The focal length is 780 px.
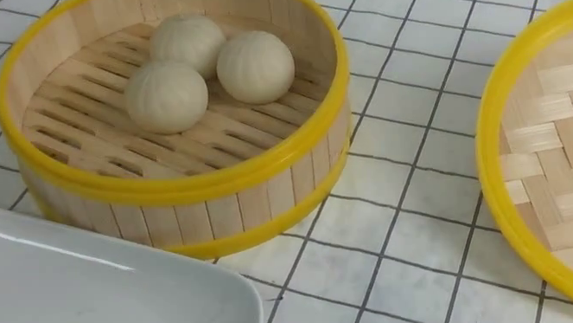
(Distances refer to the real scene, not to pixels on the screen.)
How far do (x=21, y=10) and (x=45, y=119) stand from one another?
0.581ft

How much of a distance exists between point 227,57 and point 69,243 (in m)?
0.15

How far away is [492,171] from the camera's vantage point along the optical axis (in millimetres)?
448

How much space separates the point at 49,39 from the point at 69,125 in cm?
6.9

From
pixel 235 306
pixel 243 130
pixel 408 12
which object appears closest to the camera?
pixel 235 306

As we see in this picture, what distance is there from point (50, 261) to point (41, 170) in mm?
57

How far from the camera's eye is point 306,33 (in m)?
0.57

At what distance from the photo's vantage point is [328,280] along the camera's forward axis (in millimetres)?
456

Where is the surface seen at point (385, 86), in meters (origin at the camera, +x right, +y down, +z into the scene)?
(0.072, -0.055, 0.574)

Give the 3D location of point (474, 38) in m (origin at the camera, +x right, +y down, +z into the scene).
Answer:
(0.145, -0.094, 0.606)

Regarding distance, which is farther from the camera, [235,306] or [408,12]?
[408,12]

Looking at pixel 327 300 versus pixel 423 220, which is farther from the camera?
pixel 423 220

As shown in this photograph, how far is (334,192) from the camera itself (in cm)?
50.5

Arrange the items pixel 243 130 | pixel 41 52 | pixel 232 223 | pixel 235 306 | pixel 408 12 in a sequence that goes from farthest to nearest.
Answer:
pixel 408 12, pixel 41 52, pixel 243 130, pixel 232 223, pixel 235 306

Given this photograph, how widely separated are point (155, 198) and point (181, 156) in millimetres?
71

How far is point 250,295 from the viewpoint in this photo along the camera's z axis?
1.389 feet

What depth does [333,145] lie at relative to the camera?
49.0 cm

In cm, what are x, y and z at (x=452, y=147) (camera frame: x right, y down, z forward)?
(11.2, -0.9, 52.4)

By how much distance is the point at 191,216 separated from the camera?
0.45 meters

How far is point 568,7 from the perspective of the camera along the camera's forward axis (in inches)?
19.37

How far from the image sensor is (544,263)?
1.389ft

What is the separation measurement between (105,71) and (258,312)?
24.1 cm

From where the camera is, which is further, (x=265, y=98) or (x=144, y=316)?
(x=265, y=98)
